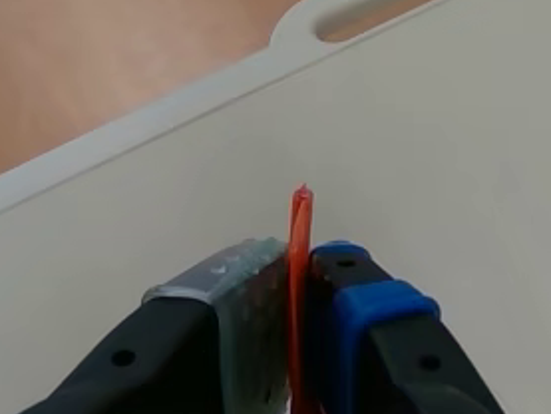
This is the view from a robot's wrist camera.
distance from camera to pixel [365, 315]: 9.8cm
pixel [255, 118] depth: 34.3cm
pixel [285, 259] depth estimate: 12.5cm
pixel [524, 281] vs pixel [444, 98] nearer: Pixel [524, 281]
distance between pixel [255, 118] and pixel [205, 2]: 37.7cm
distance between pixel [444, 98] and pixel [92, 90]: 41.4cm
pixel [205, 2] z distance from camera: 69.0cm
